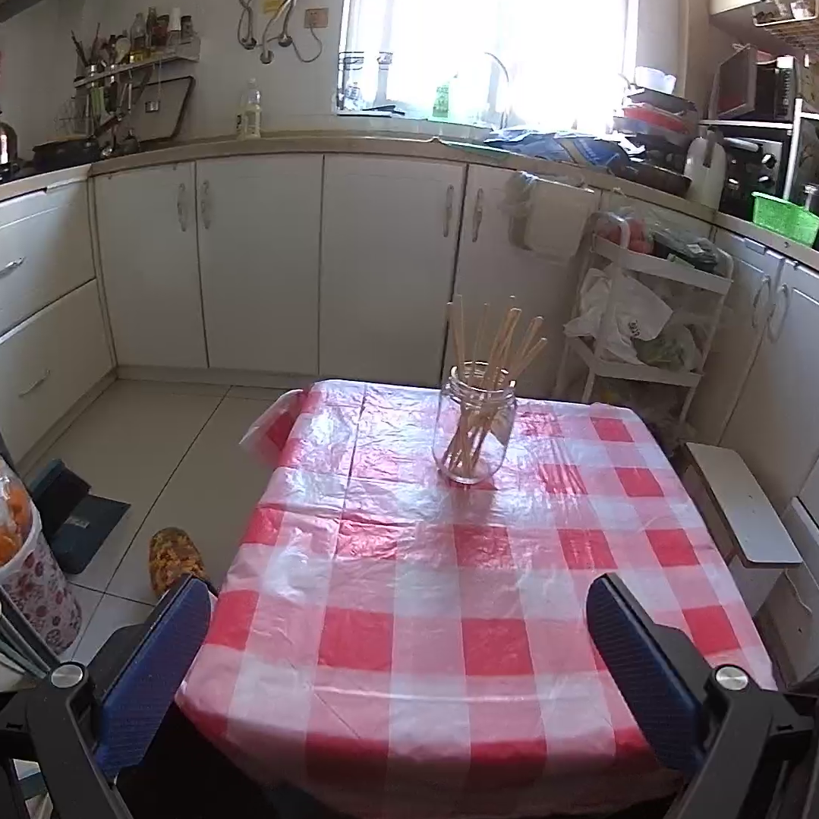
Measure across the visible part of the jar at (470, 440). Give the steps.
Real size ~ 13.5 cm
Opposite edges: (463, 484), (484, 362)
Size in the image = sqrt((484 - 463)**2 + (484 - 362)**2) = 124 px
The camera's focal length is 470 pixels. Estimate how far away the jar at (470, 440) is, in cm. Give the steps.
Depth = focal length * real size / size in the image = 470 * 13.5 / 124 = 51.2 cm
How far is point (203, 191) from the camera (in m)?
1.08
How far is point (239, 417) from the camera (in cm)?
133.4
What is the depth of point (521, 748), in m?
0.27
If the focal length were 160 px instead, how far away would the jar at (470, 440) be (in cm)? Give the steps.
Depth = focal length * real size / size in the image = 160 * 13.5 / 124 = 17.4 cm
